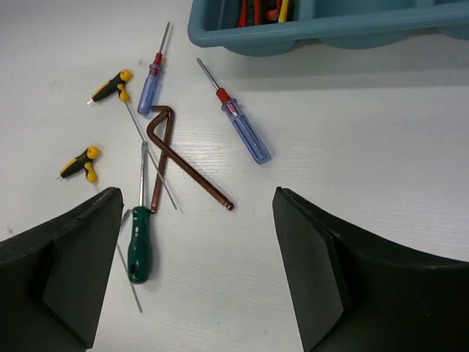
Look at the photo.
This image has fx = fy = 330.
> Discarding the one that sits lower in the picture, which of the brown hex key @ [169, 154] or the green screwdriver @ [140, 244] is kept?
The brown hex key.
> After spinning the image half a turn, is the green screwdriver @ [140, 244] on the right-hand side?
Yes.
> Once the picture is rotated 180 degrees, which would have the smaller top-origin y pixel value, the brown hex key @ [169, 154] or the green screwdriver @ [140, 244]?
The green screwdriver.
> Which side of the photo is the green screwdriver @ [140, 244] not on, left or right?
Right.
